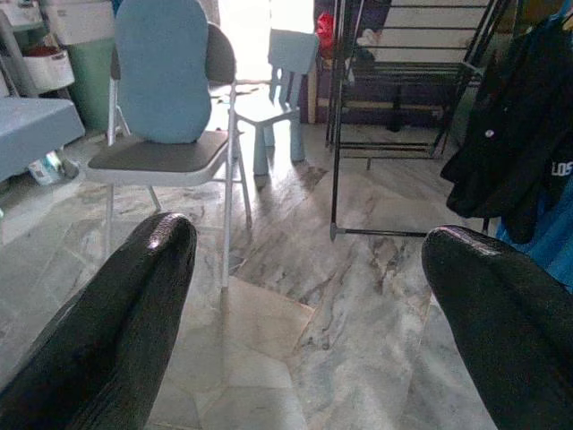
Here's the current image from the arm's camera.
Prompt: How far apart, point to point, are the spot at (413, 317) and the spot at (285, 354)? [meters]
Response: Roughly 0.387 m

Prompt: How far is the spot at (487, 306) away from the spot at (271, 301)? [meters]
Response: Roughly 1.071 m

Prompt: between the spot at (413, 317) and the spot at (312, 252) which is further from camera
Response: The spot at (312, 252)

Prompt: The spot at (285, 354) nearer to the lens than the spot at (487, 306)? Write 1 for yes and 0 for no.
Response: 0

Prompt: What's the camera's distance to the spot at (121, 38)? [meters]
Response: Roughly 1.066 m

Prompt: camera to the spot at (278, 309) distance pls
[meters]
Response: Roughly 1.090 m

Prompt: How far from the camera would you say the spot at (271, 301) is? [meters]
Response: Roughly 1.113 m

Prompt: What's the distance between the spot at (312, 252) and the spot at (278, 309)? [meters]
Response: Roughly 0.280 m

